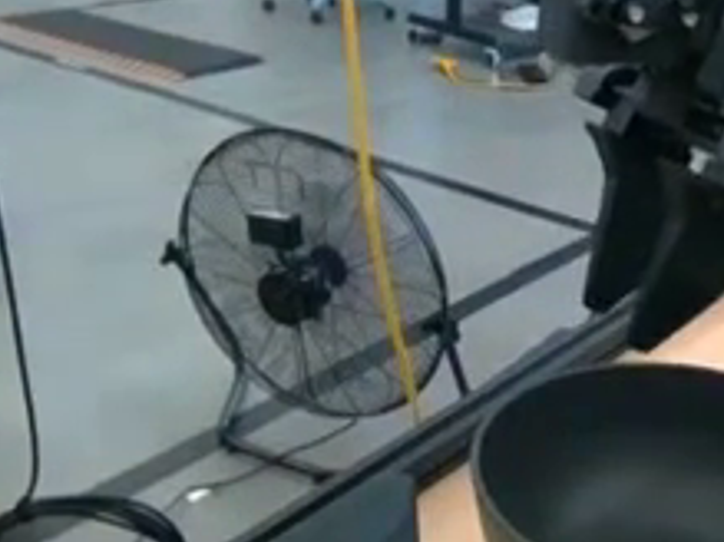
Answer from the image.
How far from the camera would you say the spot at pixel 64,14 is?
It's 551.0 cm away.

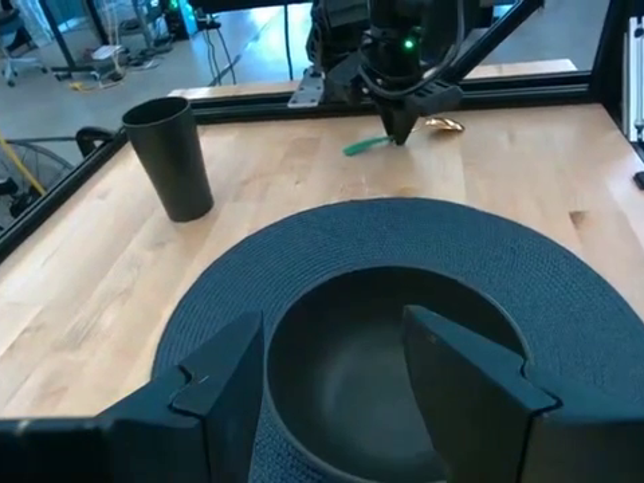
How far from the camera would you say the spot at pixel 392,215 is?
It's 47.5 cm away.

